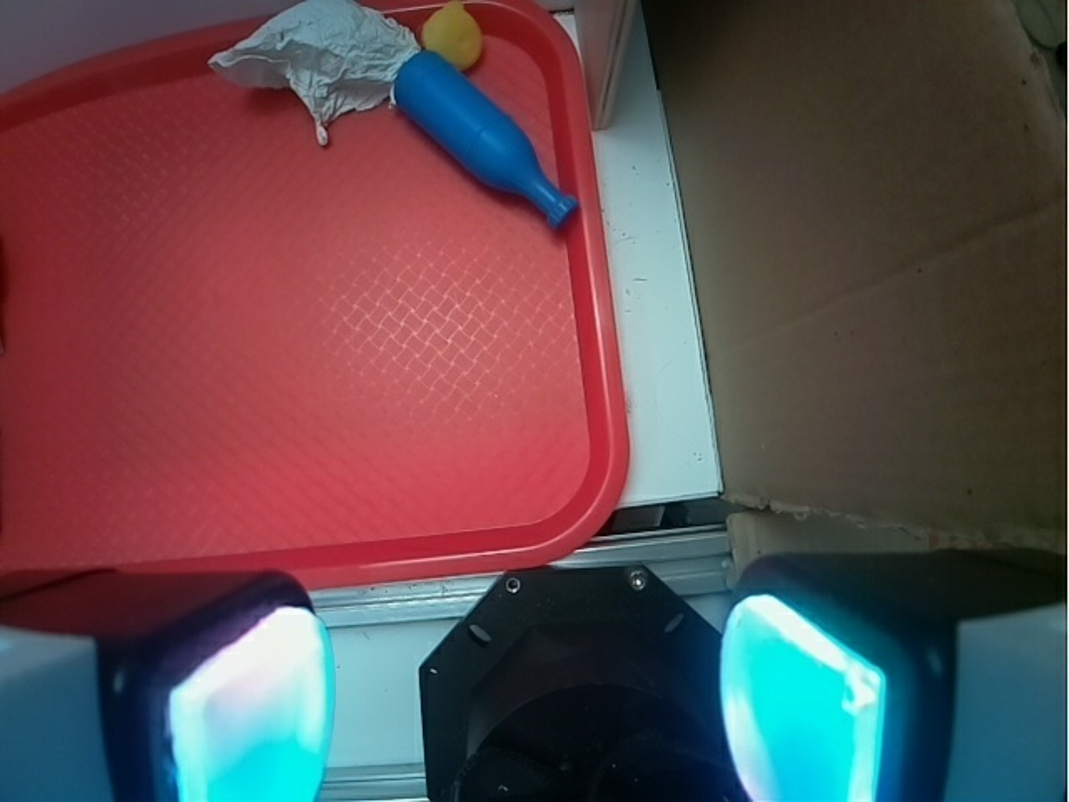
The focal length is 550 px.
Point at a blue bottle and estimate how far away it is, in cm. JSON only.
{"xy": [483, 137], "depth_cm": 26.4}
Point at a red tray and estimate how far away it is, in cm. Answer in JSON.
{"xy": [334, 420], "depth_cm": 28.4}
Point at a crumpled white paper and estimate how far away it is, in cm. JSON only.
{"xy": [328, 52], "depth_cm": 26.0}
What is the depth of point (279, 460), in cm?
28.3
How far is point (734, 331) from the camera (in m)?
0.24
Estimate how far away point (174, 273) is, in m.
0.29
